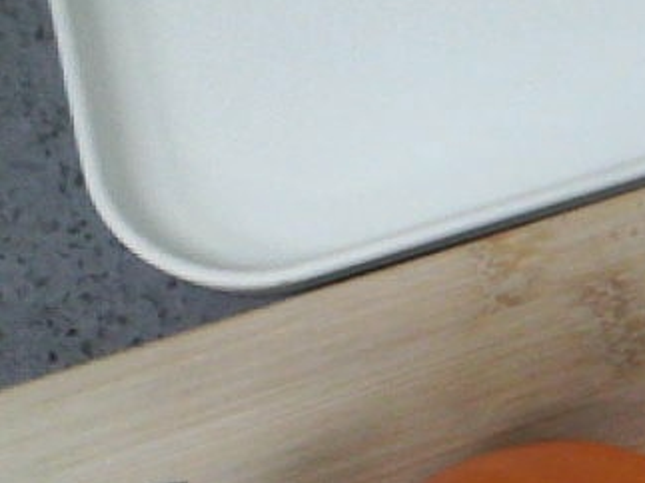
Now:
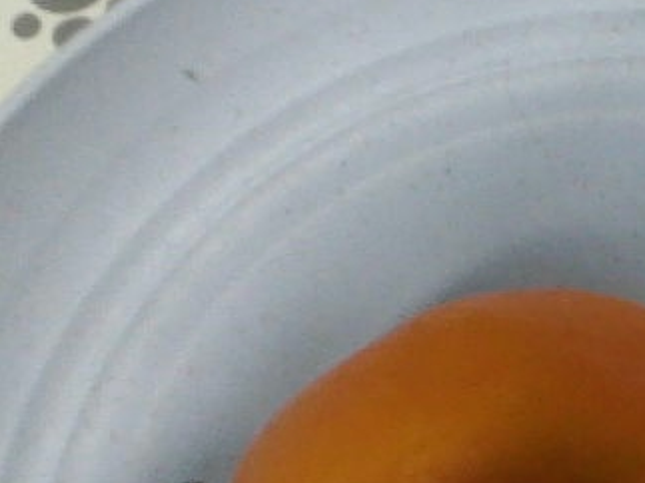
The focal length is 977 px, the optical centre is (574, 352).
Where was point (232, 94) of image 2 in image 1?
out of view
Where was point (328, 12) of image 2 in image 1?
out of view
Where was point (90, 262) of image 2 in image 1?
out of view
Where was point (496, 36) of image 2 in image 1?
out of view
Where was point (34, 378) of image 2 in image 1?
out of view
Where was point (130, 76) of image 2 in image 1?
out of view
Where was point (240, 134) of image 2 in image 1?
out of view
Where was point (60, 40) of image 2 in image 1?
out of view
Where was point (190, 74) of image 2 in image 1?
out of view
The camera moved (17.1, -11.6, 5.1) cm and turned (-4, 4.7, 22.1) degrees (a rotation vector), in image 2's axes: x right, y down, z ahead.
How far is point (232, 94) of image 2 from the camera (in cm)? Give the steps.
Match in image 1: out of view, so can't triangulate
Depth by eye ~ 15.0 cm
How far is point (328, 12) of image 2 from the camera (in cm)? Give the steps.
Match in image 1: out of view, so can't triangulate
Depth by eye ~ 14.9 cm
